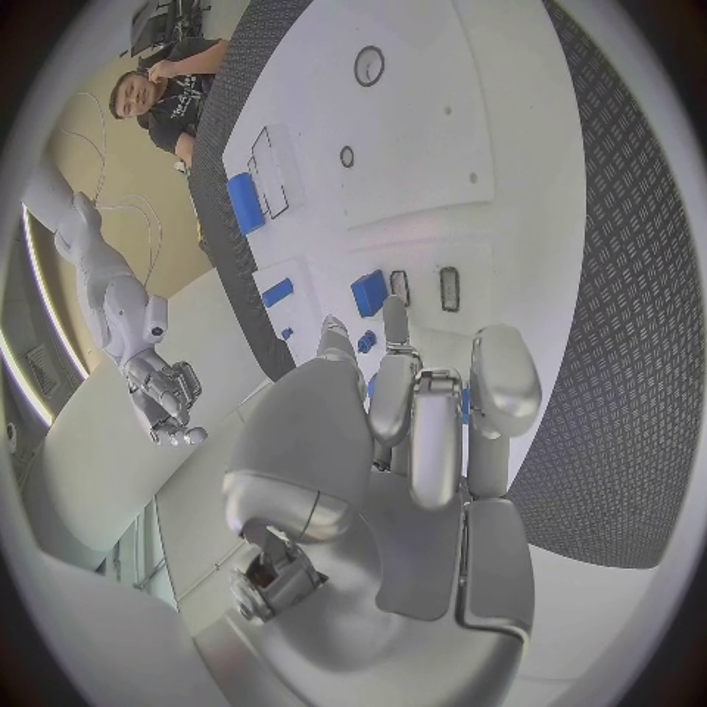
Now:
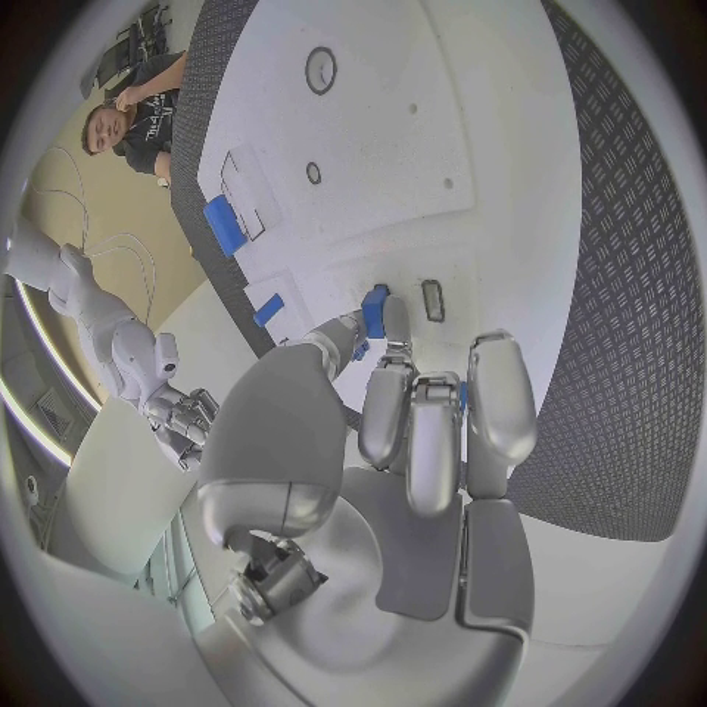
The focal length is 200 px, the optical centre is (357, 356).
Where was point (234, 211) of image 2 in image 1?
[257, 189]
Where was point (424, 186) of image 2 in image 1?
[451, 178]
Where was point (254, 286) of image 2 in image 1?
[263, 271]
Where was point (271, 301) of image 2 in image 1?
[280, 285]
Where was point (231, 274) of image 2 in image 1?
[241, 258]
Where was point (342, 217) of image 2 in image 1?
[369, 201]
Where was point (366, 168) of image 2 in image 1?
[399, 157]
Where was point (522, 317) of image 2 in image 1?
[531, 310]
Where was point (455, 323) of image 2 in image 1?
[468, 313]
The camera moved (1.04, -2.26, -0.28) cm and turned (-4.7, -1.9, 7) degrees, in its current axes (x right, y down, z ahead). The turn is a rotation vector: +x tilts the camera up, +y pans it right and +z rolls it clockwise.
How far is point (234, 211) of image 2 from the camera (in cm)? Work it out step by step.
Same point in image 1: (257, 189)
Lens distortion: too large to triangulate
Depth by eye ≈ 17.6 cm
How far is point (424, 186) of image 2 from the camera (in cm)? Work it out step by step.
Same point in image 1: (451, 178)
Lens distortion: too large to triangulate
Depth by eye ≈ 7.5 cm
